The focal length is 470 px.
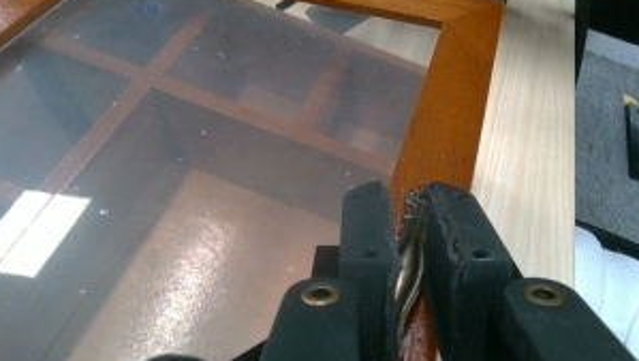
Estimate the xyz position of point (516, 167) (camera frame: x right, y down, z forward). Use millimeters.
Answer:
(119, -8, 271)

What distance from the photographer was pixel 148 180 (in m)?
0.166

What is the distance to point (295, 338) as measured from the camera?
0.063 metres

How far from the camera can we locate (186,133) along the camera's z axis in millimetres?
178

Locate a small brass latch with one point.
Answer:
(404,276)

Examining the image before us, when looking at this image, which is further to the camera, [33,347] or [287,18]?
[287,18]

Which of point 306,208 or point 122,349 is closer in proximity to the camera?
point 122,349

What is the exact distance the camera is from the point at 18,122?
0.581ft

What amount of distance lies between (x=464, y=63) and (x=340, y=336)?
5.72 inches

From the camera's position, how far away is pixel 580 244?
318 millimetres

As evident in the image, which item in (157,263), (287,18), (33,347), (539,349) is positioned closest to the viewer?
(539,349)

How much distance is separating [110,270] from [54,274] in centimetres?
1.4

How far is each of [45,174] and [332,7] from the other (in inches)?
5.28

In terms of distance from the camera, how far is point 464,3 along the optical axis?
20.2 cm

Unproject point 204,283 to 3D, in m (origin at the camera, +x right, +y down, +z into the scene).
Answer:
(-0.032, 0.029, 0.134)

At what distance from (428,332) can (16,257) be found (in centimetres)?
11.5

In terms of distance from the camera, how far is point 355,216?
0.092 metres

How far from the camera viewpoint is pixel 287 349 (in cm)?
6.1
